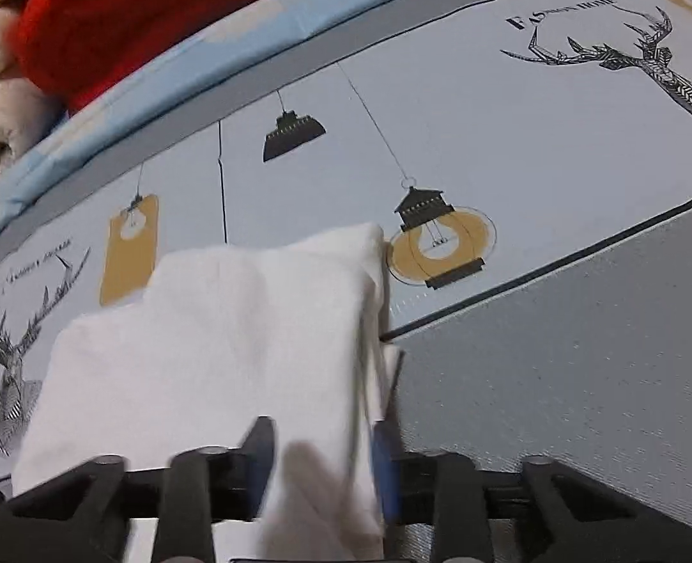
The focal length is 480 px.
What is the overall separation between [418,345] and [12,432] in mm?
335

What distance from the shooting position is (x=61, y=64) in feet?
1.969

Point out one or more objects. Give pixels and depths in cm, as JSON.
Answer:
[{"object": "sheet", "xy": [616, 375], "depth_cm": 18.8}]

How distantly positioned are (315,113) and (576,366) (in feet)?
0.977

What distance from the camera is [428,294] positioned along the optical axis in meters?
0.250

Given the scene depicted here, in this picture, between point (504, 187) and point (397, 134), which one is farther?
point (397, 134)

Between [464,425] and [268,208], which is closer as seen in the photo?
[464,425]

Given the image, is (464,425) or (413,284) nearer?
(464,425)

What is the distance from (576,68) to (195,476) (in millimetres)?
370

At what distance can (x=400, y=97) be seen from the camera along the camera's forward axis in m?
0.363

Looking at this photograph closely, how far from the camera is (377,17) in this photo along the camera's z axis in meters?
0.473

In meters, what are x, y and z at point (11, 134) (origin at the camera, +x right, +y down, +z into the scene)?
(-0.529, -0.249, 0.605)

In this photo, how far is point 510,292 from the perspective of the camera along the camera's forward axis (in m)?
0.233

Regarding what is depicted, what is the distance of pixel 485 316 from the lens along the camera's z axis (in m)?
0.230

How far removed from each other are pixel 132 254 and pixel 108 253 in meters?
0.038

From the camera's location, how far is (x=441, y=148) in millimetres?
312

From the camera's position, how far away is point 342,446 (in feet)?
0.525

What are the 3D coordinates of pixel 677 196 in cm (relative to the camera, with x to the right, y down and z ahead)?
(19.0, -5.2, 22.4)
